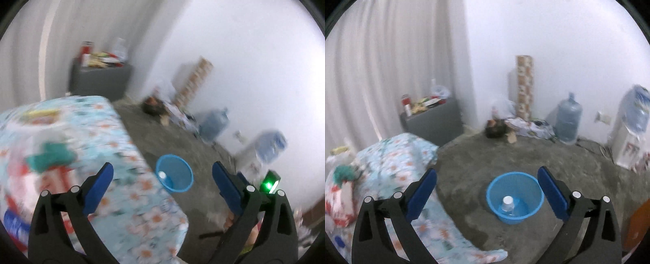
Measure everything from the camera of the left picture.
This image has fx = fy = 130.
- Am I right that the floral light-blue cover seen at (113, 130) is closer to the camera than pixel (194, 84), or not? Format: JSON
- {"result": true}
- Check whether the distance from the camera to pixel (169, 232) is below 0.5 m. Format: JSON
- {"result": true}
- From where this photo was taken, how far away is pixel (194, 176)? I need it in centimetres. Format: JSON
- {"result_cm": 101.2}
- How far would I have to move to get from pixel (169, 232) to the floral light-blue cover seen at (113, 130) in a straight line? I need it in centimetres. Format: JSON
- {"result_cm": 35.1}
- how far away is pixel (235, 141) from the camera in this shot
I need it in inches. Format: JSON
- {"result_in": 56.7}
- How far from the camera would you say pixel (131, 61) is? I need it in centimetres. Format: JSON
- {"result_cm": 123.2}
